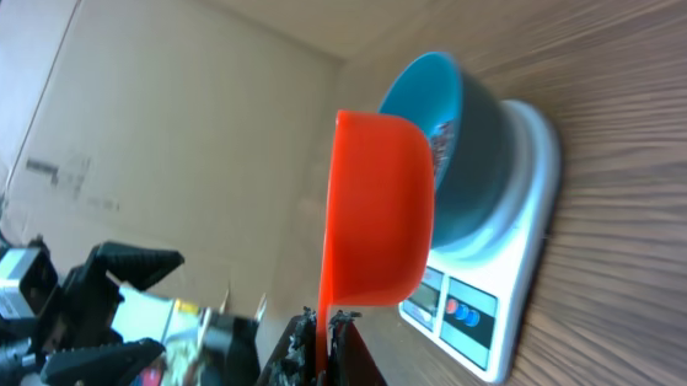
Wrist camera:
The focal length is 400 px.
Measured from the camera, the spot at [541, 359] is 27.0 centimetres away.
The camera sees the spot at [125, 121] at a depth of 97.2 centimetres.
Along the camera's viewing axis, the spot at [296, 202] is 110.4 centimetres out.
From the viewpoint, the spot at [623, 6] is farther than the spot at [342, 333] by approximately 21.3 centimetres.
Looking at the spot at [513, 323] and the spot at [306, 266], what sits nearer the lens is the spot at [513, 323].
